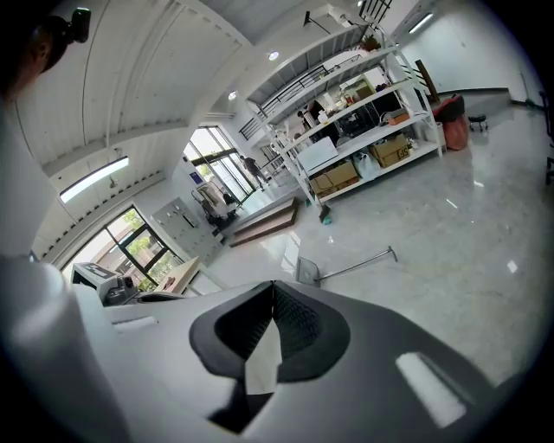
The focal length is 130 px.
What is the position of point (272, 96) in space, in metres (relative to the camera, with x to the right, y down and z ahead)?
(-0.090, -1.774, 1.490)

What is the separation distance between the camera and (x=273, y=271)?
1.487 metres

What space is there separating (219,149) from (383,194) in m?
6.320

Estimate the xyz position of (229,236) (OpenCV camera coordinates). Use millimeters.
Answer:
(-1455, 534, 3774)

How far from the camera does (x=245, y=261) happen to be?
2.082 metres

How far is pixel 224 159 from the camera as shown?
17.760 feet

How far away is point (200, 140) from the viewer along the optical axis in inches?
179.74

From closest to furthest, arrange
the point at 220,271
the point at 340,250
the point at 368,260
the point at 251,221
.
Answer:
the point at 368,260 → the point at 340,250 → the point at 220,271 → the point at 251,221

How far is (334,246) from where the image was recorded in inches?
48.05

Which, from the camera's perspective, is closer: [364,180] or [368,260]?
[368,260]

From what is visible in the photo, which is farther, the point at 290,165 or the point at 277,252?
the point at 277,252

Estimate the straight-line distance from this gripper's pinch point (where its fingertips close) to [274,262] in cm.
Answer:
158.4

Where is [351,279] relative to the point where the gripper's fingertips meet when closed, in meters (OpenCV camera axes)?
(0.546, 0.402, 0.746)

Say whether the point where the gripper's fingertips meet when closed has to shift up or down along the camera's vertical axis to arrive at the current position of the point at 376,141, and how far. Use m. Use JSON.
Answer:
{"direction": "up", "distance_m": 0.952}

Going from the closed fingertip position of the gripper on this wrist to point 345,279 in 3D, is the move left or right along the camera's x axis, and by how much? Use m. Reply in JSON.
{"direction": "right", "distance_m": 0.521}

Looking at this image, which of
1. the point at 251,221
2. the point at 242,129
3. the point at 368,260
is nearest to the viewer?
the point at 368,260

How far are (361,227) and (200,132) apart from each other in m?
6.686

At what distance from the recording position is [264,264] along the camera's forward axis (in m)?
1.707

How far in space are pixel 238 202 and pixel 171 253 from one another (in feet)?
10.502

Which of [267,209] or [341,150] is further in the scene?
[267,209]

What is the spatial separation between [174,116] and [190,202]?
2.396 m

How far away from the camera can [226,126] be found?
17.645ft

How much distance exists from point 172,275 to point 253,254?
1.272 meters

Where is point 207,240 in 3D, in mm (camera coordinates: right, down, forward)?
(-1870, 584, 3182)

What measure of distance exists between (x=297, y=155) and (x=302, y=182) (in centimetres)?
36.2

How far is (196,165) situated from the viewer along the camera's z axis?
416.2 centimetres

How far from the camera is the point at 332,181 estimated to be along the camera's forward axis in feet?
5.002
